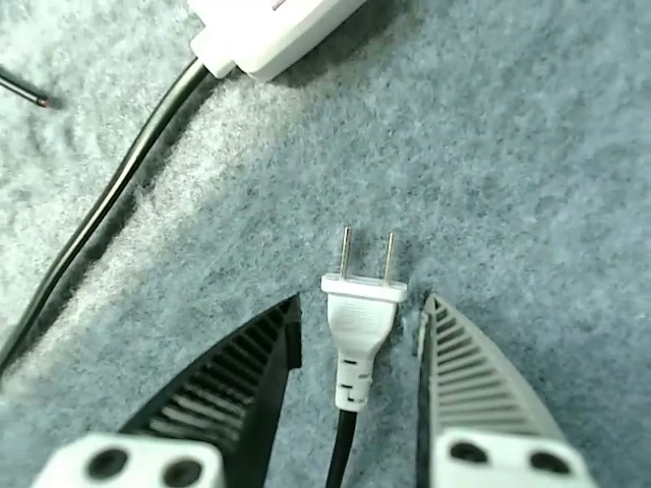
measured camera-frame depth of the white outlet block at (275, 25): 11.4 centimeters
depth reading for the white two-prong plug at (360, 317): 13.1 centimeters
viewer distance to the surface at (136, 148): 13.2 centimeters
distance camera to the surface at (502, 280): 13.8 centimeters
